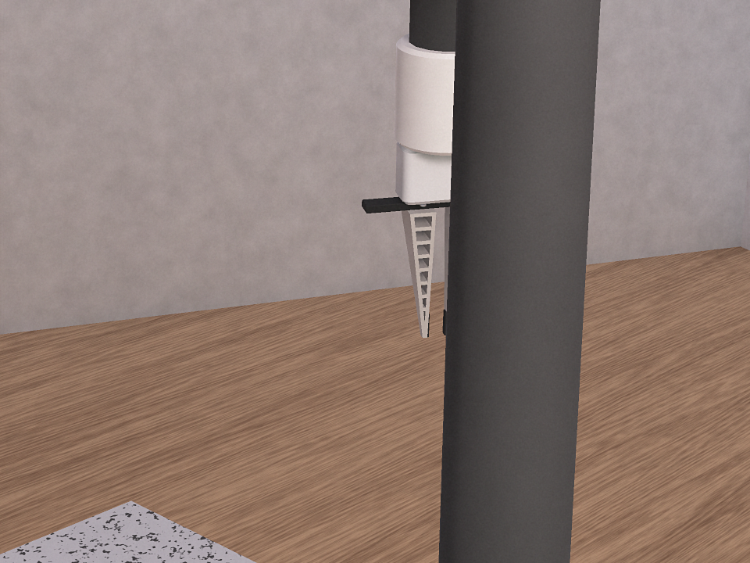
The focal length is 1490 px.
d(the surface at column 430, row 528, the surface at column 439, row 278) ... 4.6 feet
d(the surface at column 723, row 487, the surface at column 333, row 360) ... 3.2 feet
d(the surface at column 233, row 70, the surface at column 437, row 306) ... 2.6 feet
